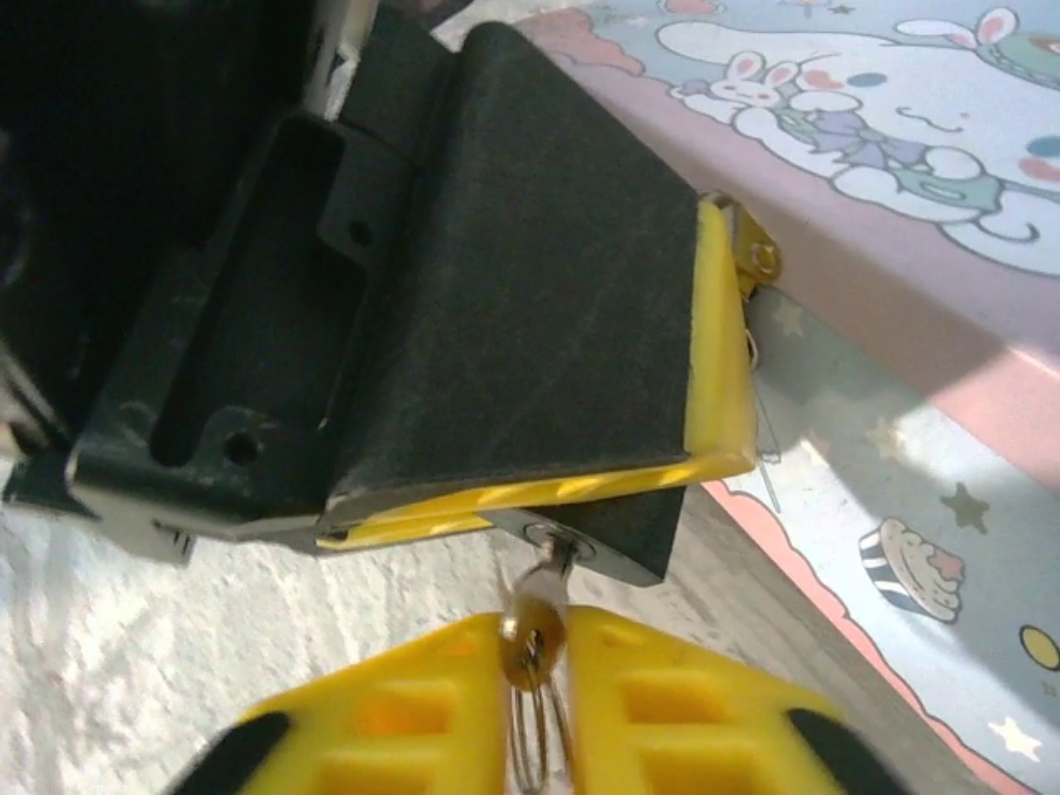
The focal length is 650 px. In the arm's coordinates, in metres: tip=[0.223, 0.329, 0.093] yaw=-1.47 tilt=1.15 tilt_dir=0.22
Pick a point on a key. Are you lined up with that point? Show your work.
Key: pixel (530, 638)
Going straight down, the gripper lands at: (539, 643)
Error right in the picture: about 0.002 m
Error up in the picture: about -0.002 m
Picture right, in the arm's axes = (cos(yaw), sin(yaw)) = (cos(-1.47), sin(-1.47)) = (0.101, -0.995)
Picture up, in the arm's axes = (-sin(yaw), cos(yaw)) = (0.995, 0.101)
Move = error right * picture right + error up * picture up = 0.002 * (0.101, -0.995) + (-0.002) * (0.995, 0.101) = (-0.002, -0.002) m
Target = tip + move = (0.223, 0.329) + (-0.002, -0.002) = (0.221, 0.327) m
Length of the move = sqrt((-0.002)^2 + (-0.002)^2) = 0.003 m
Lined up (within 0.02 m)? 0.003 < 0.02, so yes
